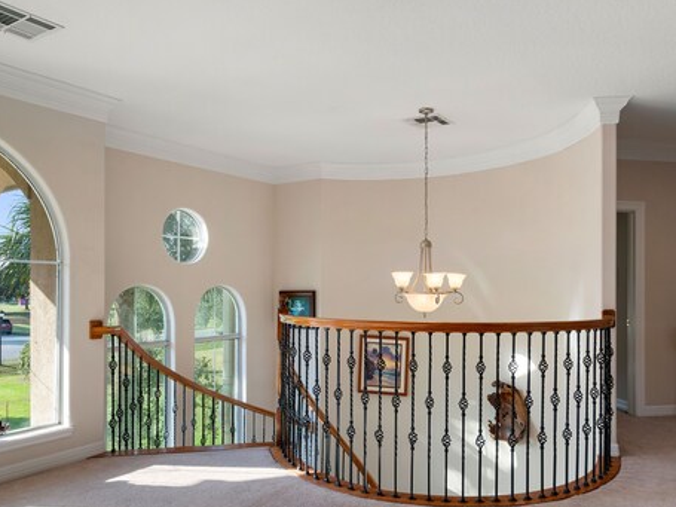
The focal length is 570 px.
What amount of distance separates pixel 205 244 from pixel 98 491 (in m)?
3.24

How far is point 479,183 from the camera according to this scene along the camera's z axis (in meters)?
6.14

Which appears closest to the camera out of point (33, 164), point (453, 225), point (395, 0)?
point (395, 0)

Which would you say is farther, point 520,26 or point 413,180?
point 413,180

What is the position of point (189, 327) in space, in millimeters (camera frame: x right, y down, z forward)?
(-1562, 786, 6060)

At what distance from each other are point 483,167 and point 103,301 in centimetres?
397

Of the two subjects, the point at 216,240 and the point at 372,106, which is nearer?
the point at 372,106

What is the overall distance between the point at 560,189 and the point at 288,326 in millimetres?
2780

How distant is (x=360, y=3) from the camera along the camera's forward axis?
9.30 feet

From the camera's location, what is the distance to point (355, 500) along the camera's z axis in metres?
3.19

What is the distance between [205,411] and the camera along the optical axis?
6.07m

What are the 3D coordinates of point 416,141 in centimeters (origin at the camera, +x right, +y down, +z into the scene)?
(78, -110, 561)

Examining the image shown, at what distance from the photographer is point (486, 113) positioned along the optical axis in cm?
463

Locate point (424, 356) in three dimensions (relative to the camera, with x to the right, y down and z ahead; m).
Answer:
(1.00, 1.18, 6.48)

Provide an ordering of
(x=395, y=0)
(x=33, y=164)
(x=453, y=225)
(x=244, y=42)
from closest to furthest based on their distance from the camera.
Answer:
(x=395, y=0) → (x=244, y=42) → (x=33, y=164) → (x=453, y=225)

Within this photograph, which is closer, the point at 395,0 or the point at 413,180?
the point at 395,0

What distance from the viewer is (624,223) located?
5.90 m

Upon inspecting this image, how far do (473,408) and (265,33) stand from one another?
14.8 feet

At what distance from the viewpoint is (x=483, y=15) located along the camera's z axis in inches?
115

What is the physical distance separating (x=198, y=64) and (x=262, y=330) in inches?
149

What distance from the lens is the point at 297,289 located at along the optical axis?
6879 millimetres

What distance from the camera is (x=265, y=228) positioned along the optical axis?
7047mm

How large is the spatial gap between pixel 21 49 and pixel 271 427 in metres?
4.64
